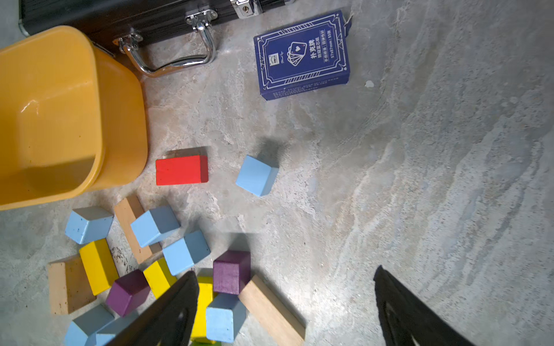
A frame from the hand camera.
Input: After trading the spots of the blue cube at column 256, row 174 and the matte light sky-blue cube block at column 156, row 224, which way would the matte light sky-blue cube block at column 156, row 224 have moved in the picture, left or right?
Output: right
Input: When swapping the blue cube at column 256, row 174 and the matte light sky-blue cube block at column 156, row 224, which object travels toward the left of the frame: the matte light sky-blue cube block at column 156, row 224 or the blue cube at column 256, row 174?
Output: the blue cube
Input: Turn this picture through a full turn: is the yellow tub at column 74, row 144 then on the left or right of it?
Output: left
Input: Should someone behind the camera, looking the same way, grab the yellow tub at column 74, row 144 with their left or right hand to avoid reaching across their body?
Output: left
